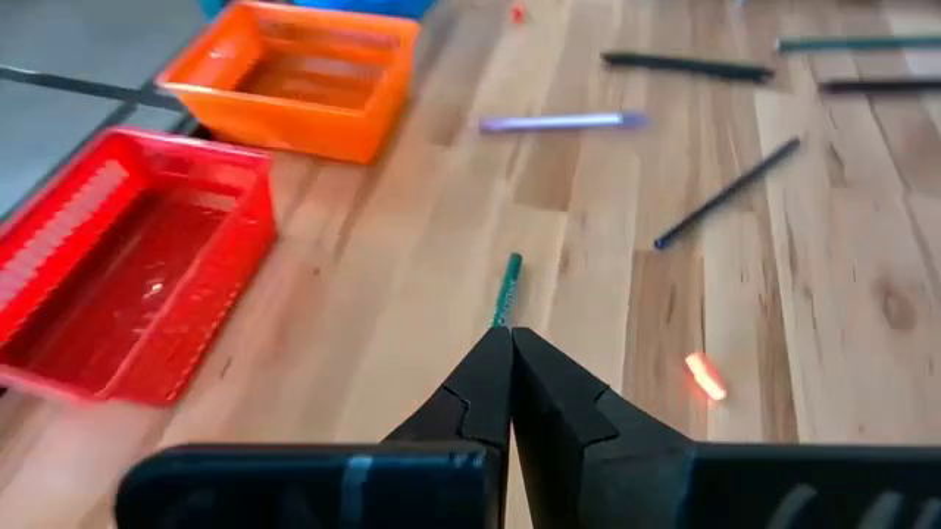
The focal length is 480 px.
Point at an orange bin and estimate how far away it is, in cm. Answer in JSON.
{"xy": [288, 78], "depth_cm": 39.6}
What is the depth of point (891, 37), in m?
0.430
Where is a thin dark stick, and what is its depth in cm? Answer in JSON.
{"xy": [788, 147], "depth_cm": 34.9}
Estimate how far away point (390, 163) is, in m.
0.347
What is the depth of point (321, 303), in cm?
28.1
